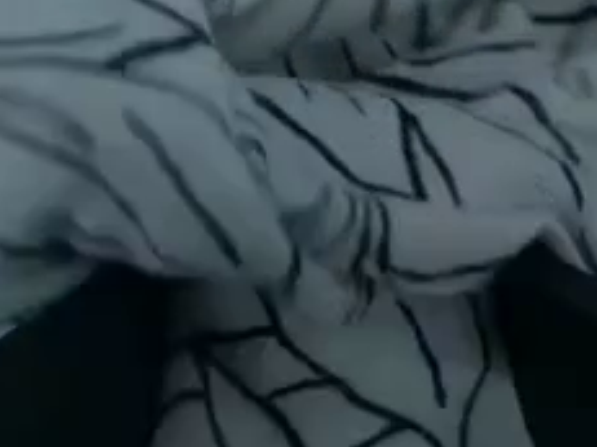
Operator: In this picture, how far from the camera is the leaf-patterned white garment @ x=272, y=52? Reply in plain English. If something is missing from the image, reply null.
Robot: Looks like 10.6 cm.
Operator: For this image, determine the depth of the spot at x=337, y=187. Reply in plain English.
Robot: Roughly 9.3 cm from the viewpoint.
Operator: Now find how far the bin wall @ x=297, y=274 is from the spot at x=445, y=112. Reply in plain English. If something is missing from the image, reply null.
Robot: null
